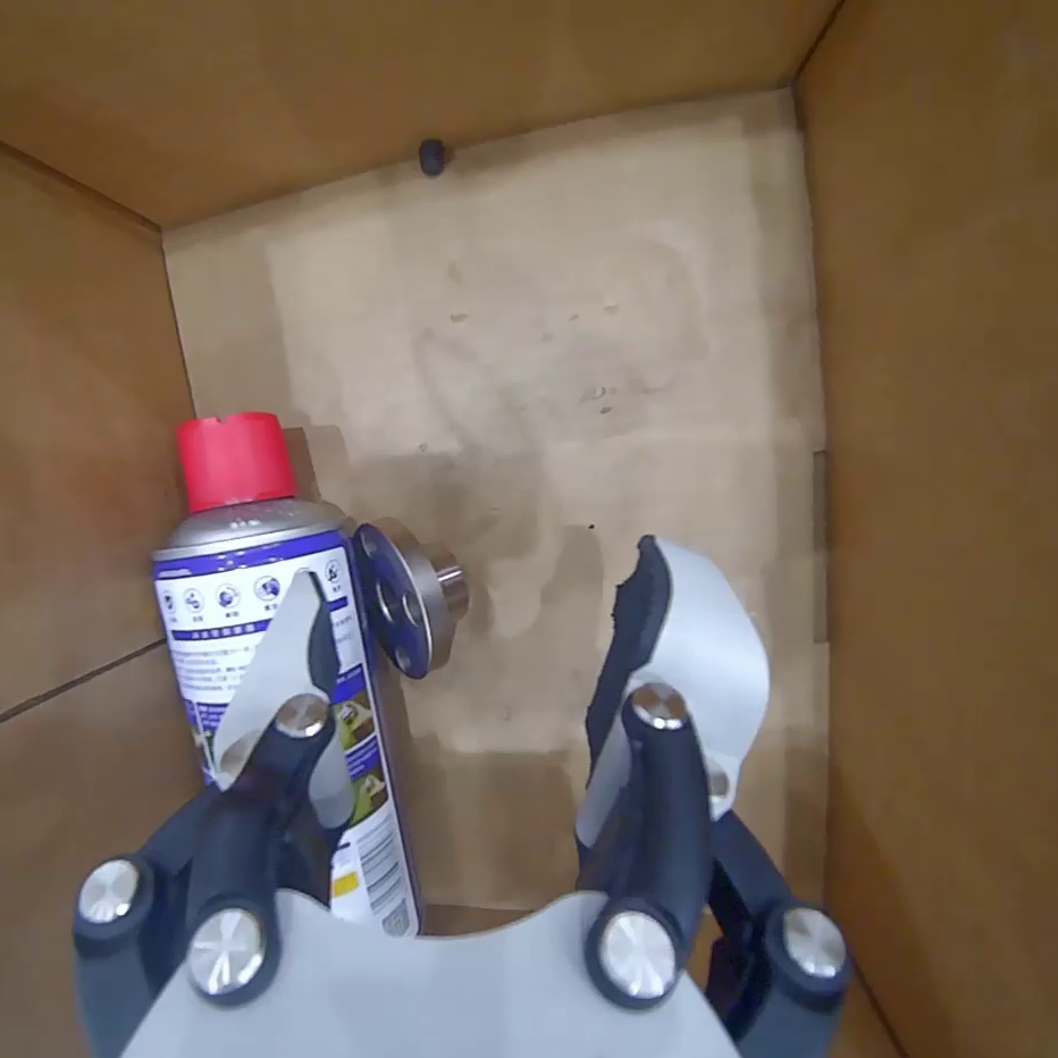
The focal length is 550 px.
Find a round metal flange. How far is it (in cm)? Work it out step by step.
Position in the image: (417, 593)
Endpoints: (404, 527), (430, 671)
Size in the image = √((430 − 404)² + (671 − 527)²) = 146 px
Real size ≈ 4.5 cm
Distance = focal length × real size / size in the image = 550 × 4.5 / 146 = 17.0 cm
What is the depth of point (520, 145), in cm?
16.6
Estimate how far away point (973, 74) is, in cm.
8.4
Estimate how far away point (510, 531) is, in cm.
19.6
